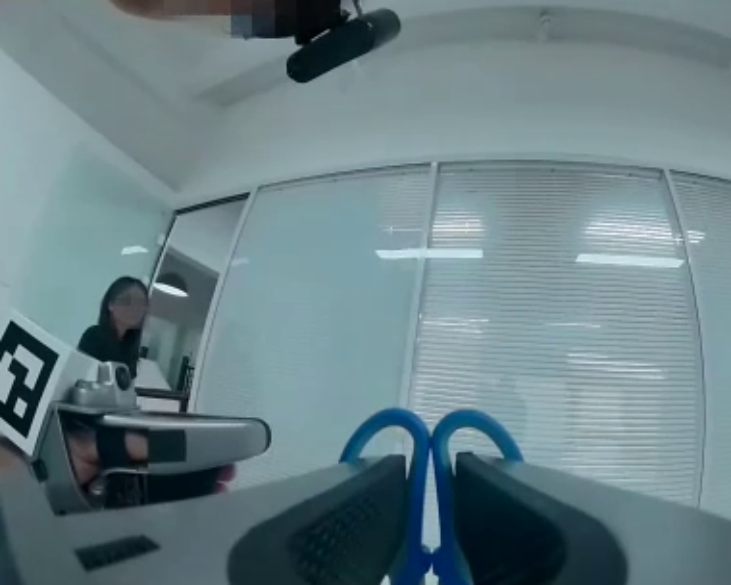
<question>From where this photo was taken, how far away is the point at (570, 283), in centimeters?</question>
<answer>Around 88.8 cm.</answer>
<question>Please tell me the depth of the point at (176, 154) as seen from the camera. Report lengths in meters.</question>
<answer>Depth: 2.224 m.</answer>
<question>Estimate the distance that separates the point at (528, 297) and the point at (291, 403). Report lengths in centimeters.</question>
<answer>It comes to 102.0 cm.</answer>
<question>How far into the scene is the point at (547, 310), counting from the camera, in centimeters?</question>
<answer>89.5 cm, roughly.</answer>
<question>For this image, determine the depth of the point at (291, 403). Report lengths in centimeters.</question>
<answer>Approximately 115.8 cm.</answer>
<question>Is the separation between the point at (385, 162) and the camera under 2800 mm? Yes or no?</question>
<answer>Yes.</answer>
